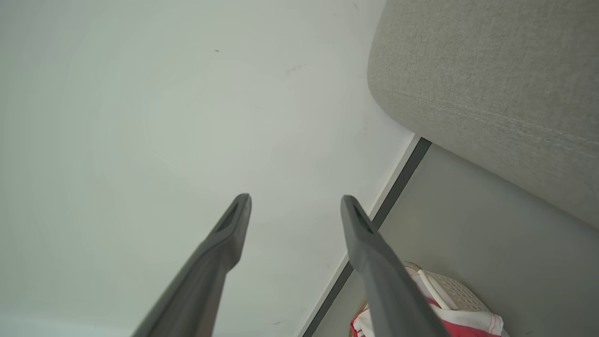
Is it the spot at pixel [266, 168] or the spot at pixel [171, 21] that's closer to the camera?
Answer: the spot at pixel [171, 21]
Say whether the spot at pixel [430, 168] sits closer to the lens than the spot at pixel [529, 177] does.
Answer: no
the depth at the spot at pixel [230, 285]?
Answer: 81.5 cm
